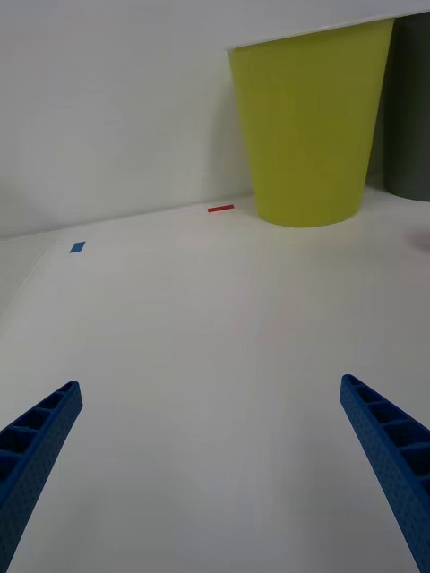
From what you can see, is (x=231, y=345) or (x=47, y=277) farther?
(x=47, y=277)

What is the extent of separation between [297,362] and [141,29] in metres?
0.505

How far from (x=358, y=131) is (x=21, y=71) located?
48.0cm

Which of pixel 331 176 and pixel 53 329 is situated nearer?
pixel 53 329

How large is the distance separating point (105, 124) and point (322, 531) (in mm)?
586

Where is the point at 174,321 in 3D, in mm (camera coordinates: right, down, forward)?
(-40, 34, 357)

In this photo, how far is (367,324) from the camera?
1.018 feet

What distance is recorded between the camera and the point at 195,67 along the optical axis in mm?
524

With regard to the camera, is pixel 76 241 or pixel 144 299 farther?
pixel 76 241

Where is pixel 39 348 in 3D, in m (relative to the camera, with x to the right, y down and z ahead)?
(-0.175, 0.061, 0.353)

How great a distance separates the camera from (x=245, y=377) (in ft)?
0.924

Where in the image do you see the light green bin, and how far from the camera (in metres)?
(310,125), 0.414 metres

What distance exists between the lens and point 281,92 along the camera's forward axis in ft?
1.308

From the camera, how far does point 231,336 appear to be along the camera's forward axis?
0.325 m

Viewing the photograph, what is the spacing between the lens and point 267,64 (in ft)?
1.260

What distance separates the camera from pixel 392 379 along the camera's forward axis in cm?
25.7

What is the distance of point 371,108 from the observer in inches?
16.67

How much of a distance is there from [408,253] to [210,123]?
365mm
